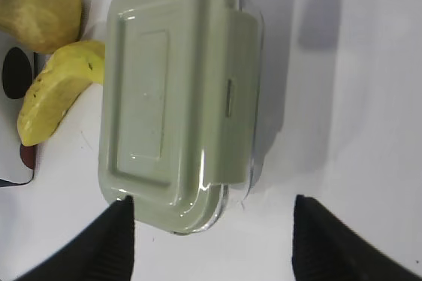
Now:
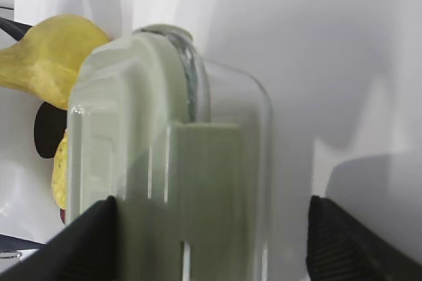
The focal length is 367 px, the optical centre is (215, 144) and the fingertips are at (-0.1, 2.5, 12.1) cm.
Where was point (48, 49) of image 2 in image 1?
out of view
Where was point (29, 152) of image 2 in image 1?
out of view
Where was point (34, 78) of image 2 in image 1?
[18, 19]
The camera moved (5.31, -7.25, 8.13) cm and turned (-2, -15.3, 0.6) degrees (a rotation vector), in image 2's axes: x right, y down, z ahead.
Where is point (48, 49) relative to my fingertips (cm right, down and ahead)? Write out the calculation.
In image 1: out of view, so can't triangulate
Estimated depth ≈ 27.3 cm
Right of the camera ≈ -12.2 cm
Down from the camera ≈ -7.0 cm
Offset = (right, down, depth) − fingertips = (-12.2, -7.0, 27.3) − (-0.1, 2.5, 12.1) = (-12.1, -9.5, 15.2) cm
Between the fingers? no
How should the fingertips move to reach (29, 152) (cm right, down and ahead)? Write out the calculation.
In image 1: out of view, so can't triangulate
Estimated depth ≈ 33.1 cm
Right of the camera ≈ -16.5 cm
Down from the camera ≈ 0.8 cm
Offset = (right, down, depth) − fingertips = (-16.5, 0.8, 33.1) − (-0.1, 2.5, 12.1) = (-16.4, -1.7, 21.0) cm
Between the fingers? no
